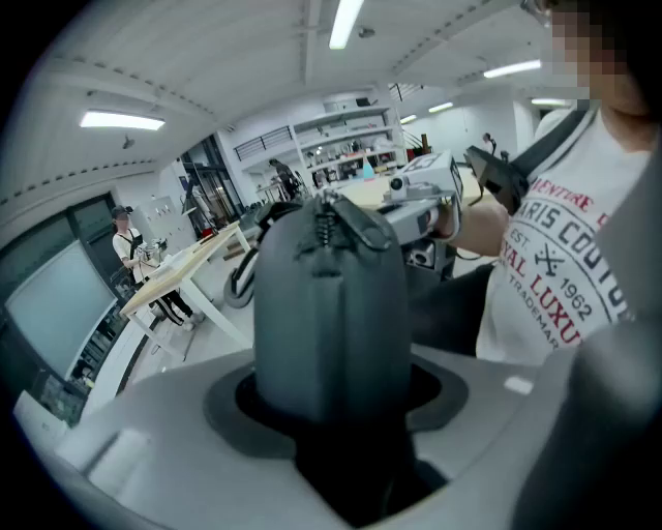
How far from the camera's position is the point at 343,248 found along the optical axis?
6.2 centimetres

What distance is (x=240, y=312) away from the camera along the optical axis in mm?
1376

